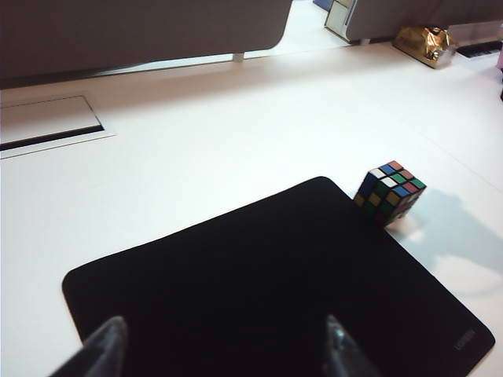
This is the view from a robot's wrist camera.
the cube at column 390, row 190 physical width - 8 centimetres
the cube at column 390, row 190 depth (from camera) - 45 centimetres
